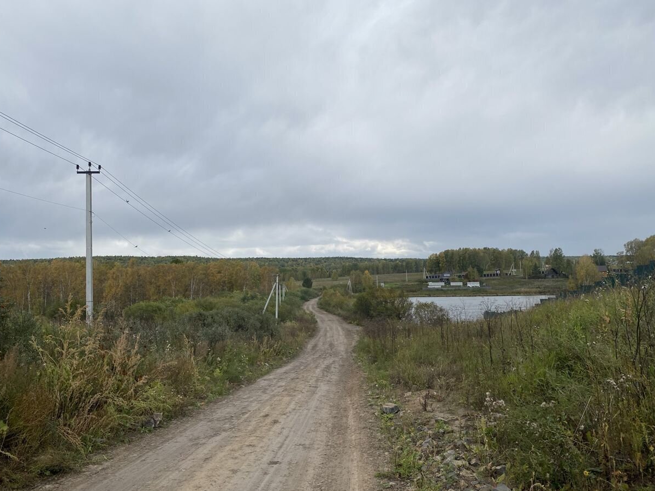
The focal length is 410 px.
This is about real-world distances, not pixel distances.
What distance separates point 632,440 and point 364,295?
150 feet

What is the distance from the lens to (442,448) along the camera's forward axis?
5956 mm

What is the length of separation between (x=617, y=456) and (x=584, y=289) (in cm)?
874

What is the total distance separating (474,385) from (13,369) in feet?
25.6

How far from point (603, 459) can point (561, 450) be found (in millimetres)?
425

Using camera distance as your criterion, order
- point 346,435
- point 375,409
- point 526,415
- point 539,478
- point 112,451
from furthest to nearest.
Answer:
1. point 375,409
2. point 346,435
3. point 112,451
4. point 526,415
5. point 539,478

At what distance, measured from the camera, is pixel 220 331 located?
60.2 feet

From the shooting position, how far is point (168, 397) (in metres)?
8.91

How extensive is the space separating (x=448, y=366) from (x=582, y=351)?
477cm

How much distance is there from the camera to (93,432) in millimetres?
6614

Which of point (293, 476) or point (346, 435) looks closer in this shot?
point (293, 476)

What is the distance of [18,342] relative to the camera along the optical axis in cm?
743

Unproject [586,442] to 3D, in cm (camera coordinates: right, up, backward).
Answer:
(265, -202, -418)

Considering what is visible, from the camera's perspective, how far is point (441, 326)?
1430 cm

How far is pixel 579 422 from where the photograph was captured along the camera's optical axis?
414 centimetres

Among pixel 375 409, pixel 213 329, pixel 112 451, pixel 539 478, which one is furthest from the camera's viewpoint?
pixel 213 329

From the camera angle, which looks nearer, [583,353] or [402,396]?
[583,353]

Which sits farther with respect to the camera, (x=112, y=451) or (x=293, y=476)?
(x=112, y=451)

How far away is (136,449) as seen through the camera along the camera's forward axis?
6526 millimetres

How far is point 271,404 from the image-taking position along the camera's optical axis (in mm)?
10031

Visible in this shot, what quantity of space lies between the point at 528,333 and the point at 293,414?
5.30 metres

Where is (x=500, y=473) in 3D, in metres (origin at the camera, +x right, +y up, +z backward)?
(1.96, -2.58, -4.61)

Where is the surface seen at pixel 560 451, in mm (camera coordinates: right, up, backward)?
(2349, -2085, -4127)
